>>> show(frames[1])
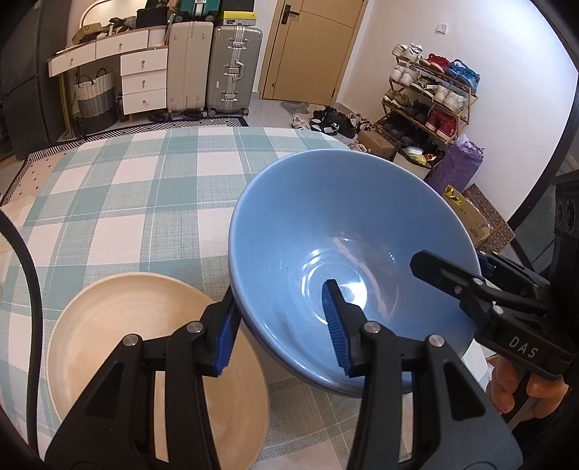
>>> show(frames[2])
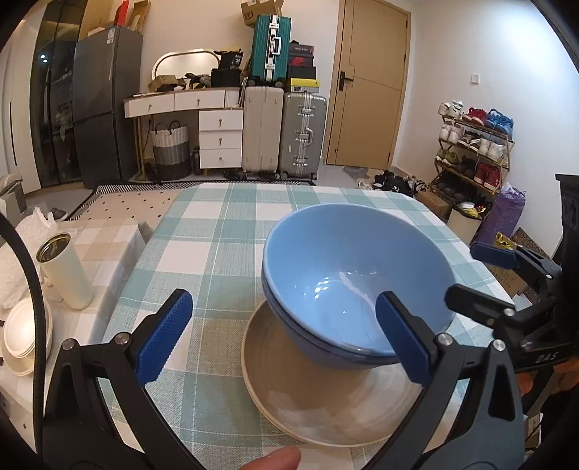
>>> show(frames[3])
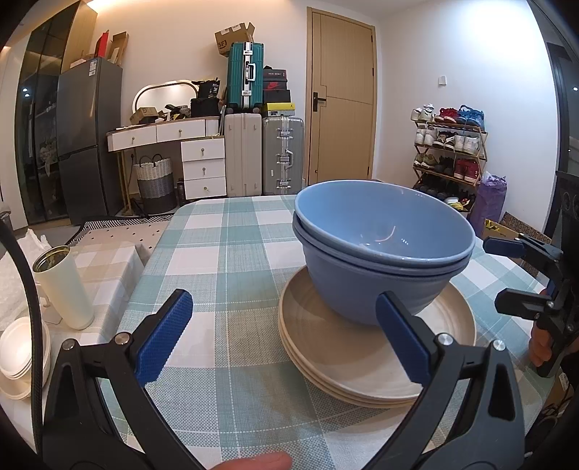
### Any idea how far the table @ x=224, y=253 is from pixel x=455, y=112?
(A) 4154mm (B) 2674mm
B

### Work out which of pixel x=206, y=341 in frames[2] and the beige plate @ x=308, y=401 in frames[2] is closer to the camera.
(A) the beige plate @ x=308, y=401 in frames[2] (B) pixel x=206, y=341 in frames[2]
A

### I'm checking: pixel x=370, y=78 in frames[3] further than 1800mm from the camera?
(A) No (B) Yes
B

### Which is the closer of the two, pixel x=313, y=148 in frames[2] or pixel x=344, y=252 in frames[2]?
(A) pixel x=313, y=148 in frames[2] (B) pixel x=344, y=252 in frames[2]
B

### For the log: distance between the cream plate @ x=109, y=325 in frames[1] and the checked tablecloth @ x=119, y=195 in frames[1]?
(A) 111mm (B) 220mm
B

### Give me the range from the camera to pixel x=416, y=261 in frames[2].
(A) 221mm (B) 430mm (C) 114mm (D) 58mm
A

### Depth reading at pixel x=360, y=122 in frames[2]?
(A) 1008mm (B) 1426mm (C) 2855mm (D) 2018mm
C

